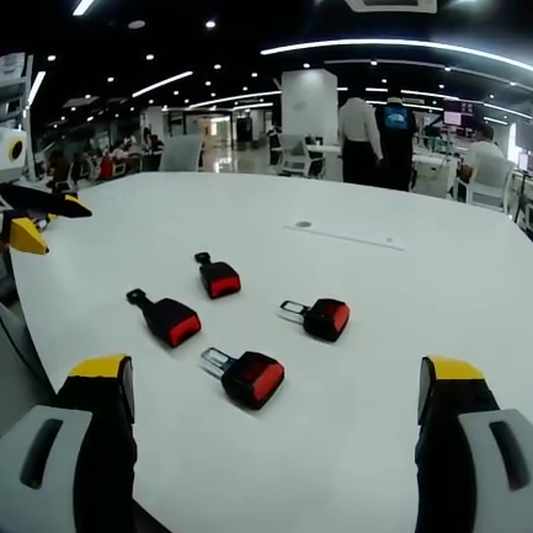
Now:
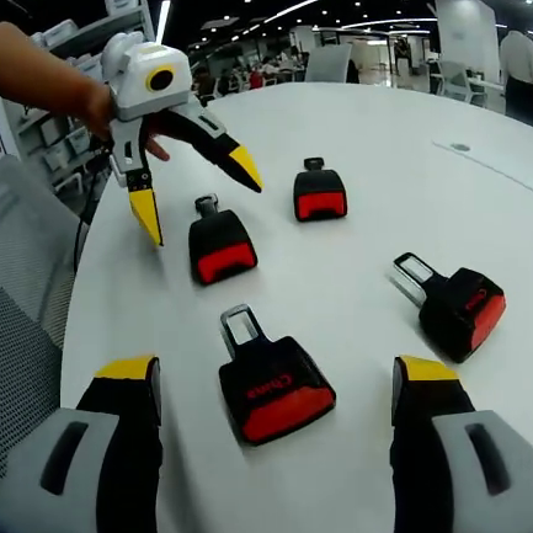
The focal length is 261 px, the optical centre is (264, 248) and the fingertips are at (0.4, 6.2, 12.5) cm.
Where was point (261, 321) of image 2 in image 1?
[224, 351]
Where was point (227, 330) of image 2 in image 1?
[208, 361]
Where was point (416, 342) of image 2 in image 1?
[307, 340]
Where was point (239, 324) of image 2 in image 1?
[214, 355]
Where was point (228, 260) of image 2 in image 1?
[185, 328]
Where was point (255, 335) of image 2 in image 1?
[227, 358]
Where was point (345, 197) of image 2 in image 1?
[238, 278]
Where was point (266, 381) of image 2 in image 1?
[251, 368]
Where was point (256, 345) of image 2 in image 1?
[232, 361]
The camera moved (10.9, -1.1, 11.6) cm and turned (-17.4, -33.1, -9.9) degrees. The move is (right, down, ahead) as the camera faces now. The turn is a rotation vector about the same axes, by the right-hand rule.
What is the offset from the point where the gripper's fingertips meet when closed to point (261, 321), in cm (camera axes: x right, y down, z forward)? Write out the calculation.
In image 1: (224, 351)
Lens distortion: too large to triangulate
Estimated depth ≈ 17.7 cm
Right of the camera ≈ -0.2 cm
Down from the camera ≈ 5.2 cm
Offset = (right, down, depth) - fingertips = (-0.2, 5.2, 17.7) - (0.4, 6.2, 12.5) = (-0.6, -1.0, 5.2) cm
Would the fingertips close on that exact spot? no
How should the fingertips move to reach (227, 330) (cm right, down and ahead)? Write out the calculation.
In image 1: (208, 361)
Lens distortion: too large to triangulate
Estimated depth ≈ 16.5 cm
Right of the camera ≈ -2.5 cm
Down from the camera ≈ 5.4 cm
Offset = (right, down, depth) - fingertips = (-2.5, 5.4, 16.5) - (0.4, 6.2, 12.5) = (-2.9, -0.8, 4.0) cm
Would the fingertips close on that exact spot? no
